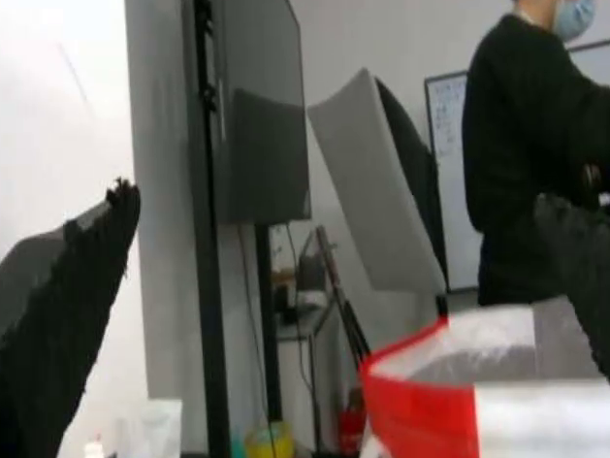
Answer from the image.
Question: What's the z-distance of point (563, 139) from the camera? Tell me briefly.
Answer: 105.6 centimetres or so.

Question: which one closer to camera, point (218, 439) or the takeout bag at (509, 426)? Answer in a sentence.
Answer: The closer one is the takeout bag at (509, 426).

Question: Not the pixel distance, the real one: how far is the takeout bag at (509, 426) from point (218, 439)? Tell me briefly.
Answer: ~85.9 centimetres

Question: Which is nearer to us in this shot, point (353, 221) or point (285, 137)? Answer in a sentence.
Answer: Point (285, 137) is closer.

Question: What's the z-distance of point (420, 113) from the camera? Answer in a sentence.
Answer: The camera is 298.6 centimetres from point (420, 113).

Question: Estimate how far from the lens point (53, 357) is. Tell me briefly.
Answer: Roughly 7.9 centimetres from the viewpoint.

Question: Please tell me the depth of point (190, 345) as seen from the camera. Tell me briefly.
Answer: 115.8 centimetres from the camera.

Question: Could you tell me how far apart point (190, 345) and point (353, 221) really are? Answer in a sentence.
Answer: I'd say 119.2 centimetres.

